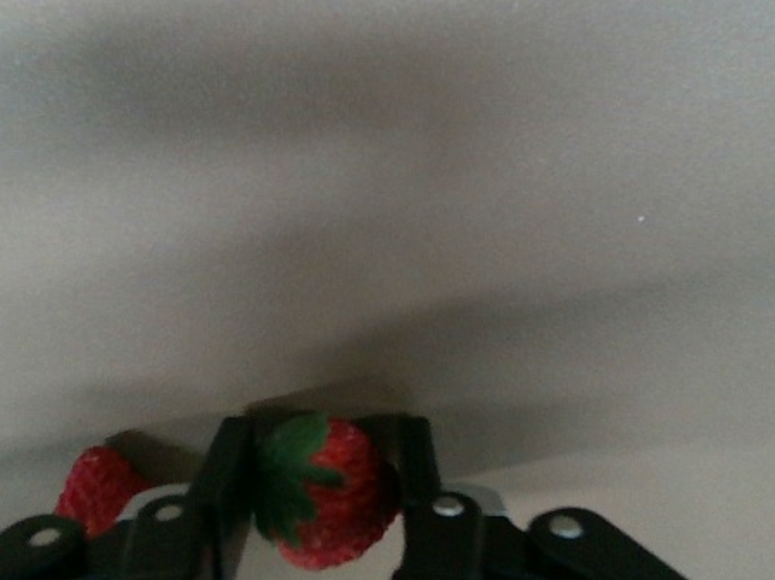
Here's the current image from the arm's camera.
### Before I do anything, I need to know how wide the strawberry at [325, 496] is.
0.029 metres

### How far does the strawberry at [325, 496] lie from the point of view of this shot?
0.140 metres

